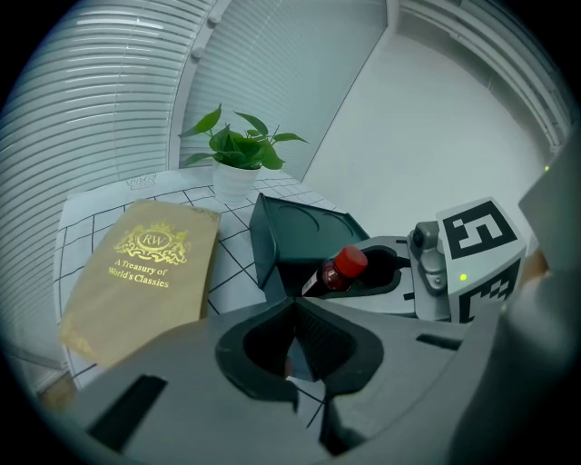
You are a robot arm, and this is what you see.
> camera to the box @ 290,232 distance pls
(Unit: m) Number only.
0.207
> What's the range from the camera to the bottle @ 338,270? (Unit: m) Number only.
0.137
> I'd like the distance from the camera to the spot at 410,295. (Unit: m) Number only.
0.093
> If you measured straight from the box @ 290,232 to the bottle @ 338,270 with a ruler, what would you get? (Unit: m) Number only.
0.094
